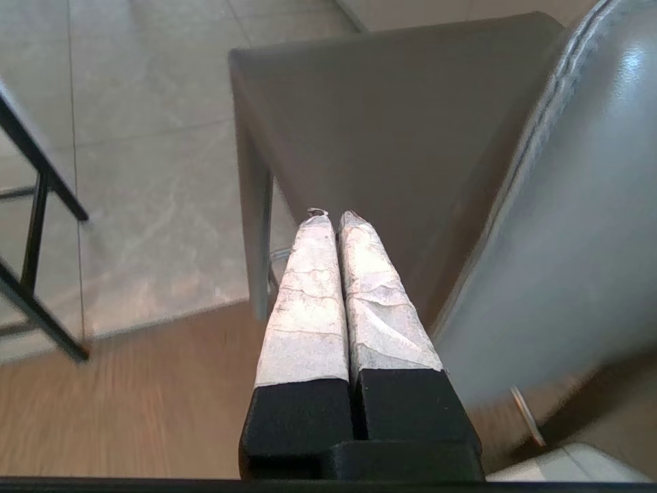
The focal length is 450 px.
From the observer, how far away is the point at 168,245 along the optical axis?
3.382 ft

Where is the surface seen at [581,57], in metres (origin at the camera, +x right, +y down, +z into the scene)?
(0.060, -0.045, 0.110)

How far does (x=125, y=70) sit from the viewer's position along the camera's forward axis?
144.8 centimetres

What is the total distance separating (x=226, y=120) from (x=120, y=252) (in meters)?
0.56

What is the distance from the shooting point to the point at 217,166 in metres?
1.21

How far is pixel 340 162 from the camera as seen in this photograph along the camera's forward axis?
1.290 feet

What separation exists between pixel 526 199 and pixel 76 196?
1.19m

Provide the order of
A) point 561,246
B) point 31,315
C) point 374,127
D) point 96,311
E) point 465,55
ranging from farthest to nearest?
point 96,311, point 31,315, point 465,55, point 374,127, point 561,246

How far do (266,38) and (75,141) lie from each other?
818 mm

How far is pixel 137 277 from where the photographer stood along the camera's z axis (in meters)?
0.97

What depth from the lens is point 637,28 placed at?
105 millimetres

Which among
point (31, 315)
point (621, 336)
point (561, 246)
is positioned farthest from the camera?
point (31, 315)

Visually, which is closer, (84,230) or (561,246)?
(561,246)

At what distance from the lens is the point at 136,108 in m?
1.33

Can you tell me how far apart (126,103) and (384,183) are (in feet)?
4.09

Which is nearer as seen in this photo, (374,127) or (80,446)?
(374,127)

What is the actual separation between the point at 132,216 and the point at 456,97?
86.7 cm

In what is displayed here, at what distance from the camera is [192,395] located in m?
0.83

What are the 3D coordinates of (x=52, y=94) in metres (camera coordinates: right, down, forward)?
(-0.871, -0.479, 1.337)

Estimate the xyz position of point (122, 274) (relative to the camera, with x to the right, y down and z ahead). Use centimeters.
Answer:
(-46.5, 6.3, 97.0)

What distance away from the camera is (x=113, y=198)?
1103 millimetres

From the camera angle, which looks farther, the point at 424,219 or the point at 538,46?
the point at 538,46

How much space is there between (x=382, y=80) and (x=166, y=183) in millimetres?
835
